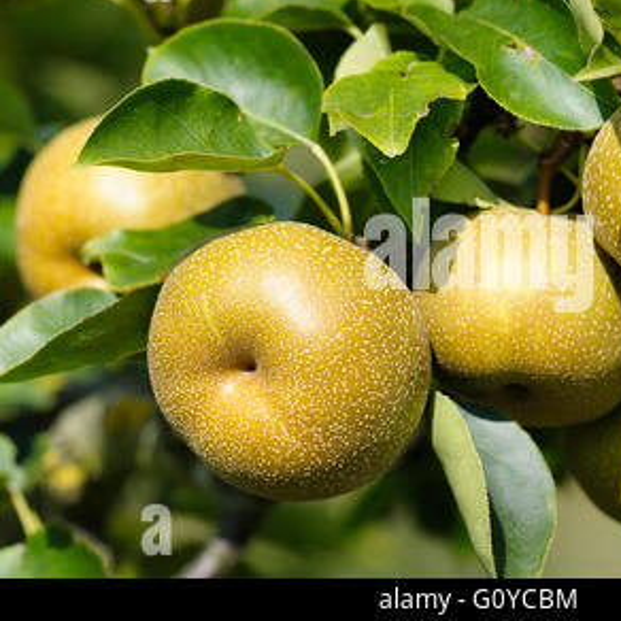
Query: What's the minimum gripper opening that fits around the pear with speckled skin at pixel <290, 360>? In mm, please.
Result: 83 millimetres
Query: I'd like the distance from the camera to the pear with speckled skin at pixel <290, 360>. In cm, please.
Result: 45.7 centimetres
